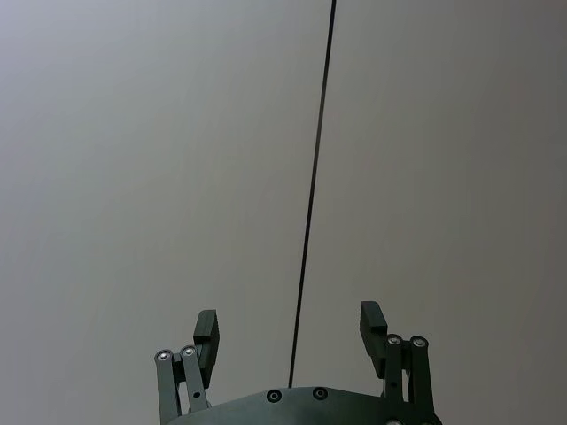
**Question:** how far away is the surface at x=134, y=173 from the camera in this shot
(a) 35.6 cm
(b) 55.5 cm
(c) 14.7 cm
(d) 22.9 cm
**Answer:** a

**Question:** dist the surface at x=103, y=189 to the surface at x=80, y=372?
(a) 7.7 cm
(b) 22.8 cm
(c) 13.2 cm
**Answer:** b

**Question:** How far into the scene is the surface at x=163, y=262, counting from the camera?
(a) 37.8 cm
(b) 21.2 cm
**Answer:** a

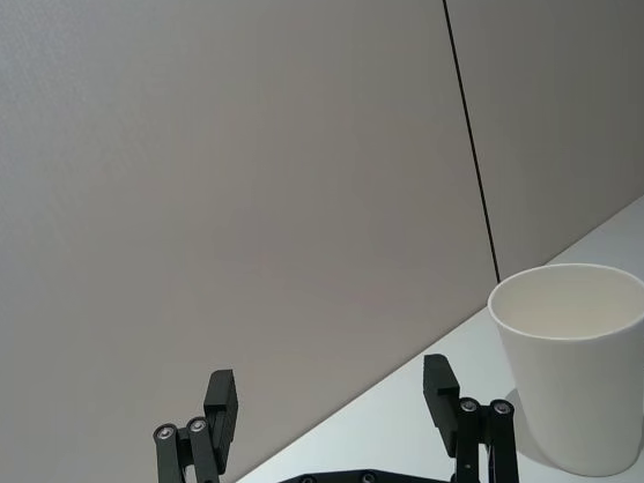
**Question:** how far away is the surface at x=244, y=430 from the camera in this shot
(a) 36.9 cm
(b) 23.2 cm
**Answer:** a

**Question:** dist the surface at x=191, y=13 to the surface at x=141, y=435?
(a) 12.6 cm
(b) 29.6 cm
(c) 8.2 cm
(d) 19.3 cm
**Answer:** b

**Question:** How far into the scene is the surface at x=427, y=131, counting from the camera?
(a) 43.3 cm
(b) 26.3 cm
(c) 71.3 cm
(d) 117.4 cm
**Answer:** a

